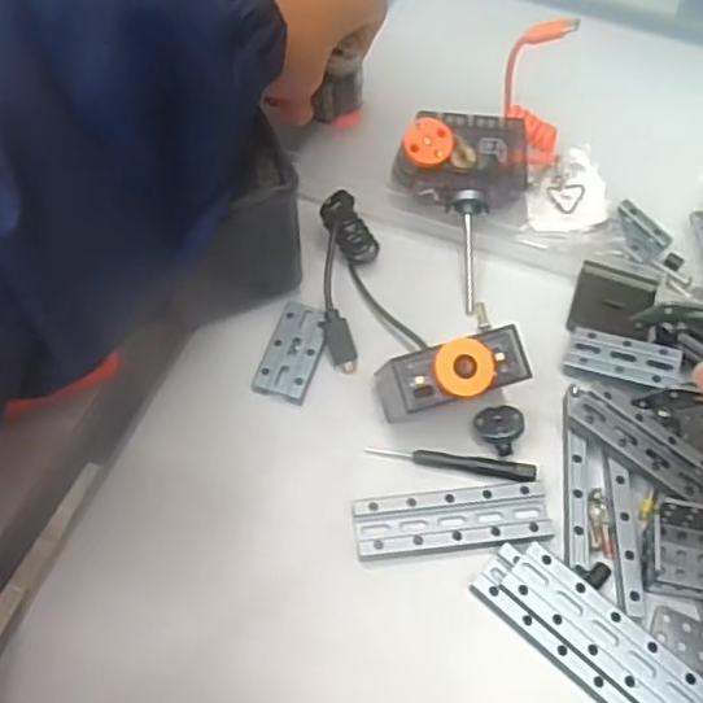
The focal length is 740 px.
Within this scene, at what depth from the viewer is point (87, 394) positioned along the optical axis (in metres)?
0.327

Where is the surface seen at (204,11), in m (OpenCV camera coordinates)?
(-0.047, -0.108, 0.237)

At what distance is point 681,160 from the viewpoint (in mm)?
426

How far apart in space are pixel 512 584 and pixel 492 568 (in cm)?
1.0

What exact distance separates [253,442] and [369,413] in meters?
0.053

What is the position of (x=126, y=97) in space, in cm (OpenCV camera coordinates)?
(-6.6, -7.4, 21.8)

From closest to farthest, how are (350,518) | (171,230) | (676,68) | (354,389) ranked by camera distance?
(171,230) < (350,518) < (354,389) < (676,68)

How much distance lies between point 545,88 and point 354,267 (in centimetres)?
18.2

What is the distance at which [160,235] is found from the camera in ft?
0.822

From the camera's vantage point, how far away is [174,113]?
0.233 meters

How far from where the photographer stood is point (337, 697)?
27.4 cm

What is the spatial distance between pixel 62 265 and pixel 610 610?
230 mm

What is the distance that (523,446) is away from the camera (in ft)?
1.071

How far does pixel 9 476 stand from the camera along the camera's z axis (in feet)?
1.040

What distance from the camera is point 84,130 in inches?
8.29

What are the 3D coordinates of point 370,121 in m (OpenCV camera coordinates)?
(0.011, -0.140, 0.451)

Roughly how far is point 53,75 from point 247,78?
0.236 ft

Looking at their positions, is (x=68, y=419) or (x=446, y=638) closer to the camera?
(x=446, y=638)

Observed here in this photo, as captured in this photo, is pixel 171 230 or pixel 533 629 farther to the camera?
pixel 533 629

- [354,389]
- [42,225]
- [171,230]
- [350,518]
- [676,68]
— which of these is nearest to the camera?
[42,225]

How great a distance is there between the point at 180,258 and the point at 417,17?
0.302m

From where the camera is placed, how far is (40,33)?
0.203 meters

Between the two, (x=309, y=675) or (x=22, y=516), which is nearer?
(x=309, y=675)
